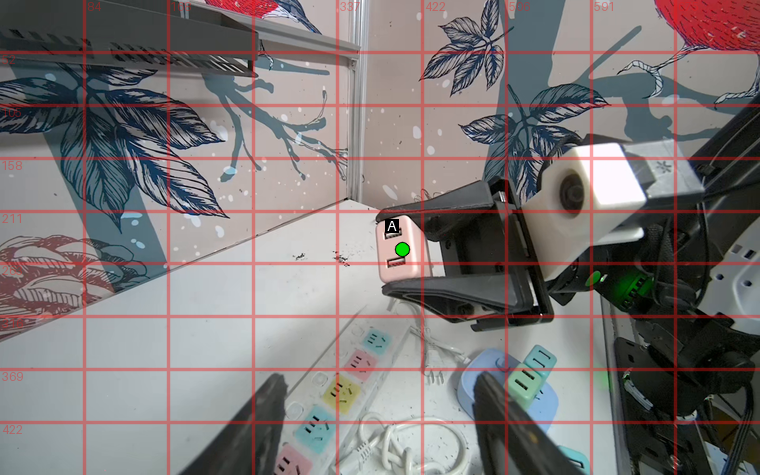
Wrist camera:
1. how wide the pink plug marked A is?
3.4 centimetres.
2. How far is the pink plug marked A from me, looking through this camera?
16.7 centimetres.
